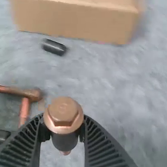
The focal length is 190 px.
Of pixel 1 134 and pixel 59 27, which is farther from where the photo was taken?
pixel 59 27

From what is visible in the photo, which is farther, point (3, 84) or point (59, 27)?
point (59, 27)

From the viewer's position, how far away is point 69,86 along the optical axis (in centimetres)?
26.5

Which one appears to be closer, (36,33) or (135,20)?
(135,20)

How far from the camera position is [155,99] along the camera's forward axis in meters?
0.262

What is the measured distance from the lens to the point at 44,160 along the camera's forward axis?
214 millimetres

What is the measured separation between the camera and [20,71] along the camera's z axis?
272mm

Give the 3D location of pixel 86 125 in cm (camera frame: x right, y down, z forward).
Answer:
(0.2, 2.5, 11.4)

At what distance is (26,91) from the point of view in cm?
24.1

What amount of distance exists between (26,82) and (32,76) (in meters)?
0.012

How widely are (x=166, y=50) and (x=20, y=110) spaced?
24.0cm

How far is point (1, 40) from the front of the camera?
299 millimetres

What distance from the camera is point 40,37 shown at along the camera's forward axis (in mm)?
308

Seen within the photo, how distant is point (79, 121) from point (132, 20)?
204 mm

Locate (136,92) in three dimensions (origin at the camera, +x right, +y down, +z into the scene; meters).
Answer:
(0.072, 0.012, 0.267)

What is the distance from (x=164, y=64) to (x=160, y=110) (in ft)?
0.256

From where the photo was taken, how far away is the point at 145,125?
24.3cm

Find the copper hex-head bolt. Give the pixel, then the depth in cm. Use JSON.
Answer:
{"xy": [63, 114], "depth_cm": 10.4}
